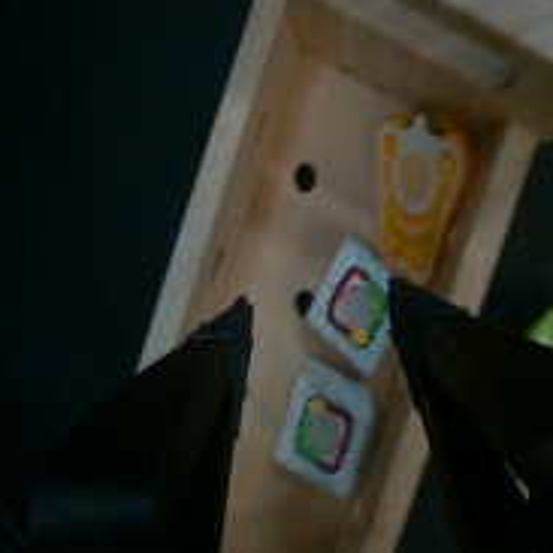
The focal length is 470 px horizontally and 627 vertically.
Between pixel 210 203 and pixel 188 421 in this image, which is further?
pixel 210 203

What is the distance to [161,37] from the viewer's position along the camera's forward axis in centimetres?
26.4

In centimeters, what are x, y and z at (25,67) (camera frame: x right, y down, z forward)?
(-14.7, -9.2, 27.6)

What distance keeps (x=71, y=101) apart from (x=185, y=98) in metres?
0.069

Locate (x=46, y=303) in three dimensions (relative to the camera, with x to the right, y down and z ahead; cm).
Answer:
(-13.4, 1.2, 28.2)

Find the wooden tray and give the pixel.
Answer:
[276, 119]

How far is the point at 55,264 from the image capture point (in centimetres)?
28.0

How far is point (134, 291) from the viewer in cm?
27.4

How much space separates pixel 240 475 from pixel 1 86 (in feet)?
0.720

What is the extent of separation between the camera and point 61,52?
273mm

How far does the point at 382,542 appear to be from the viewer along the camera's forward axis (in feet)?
0.619

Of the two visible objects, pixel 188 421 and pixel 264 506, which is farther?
pixel 264 506

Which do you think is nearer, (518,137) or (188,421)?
(188,421)

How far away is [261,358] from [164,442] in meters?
0.184

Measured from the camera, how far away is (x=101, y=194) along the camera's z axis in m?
0.274

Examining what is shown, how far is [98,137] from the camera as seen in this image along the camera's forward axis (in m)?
0.272

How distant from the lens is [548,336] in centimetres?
21.9
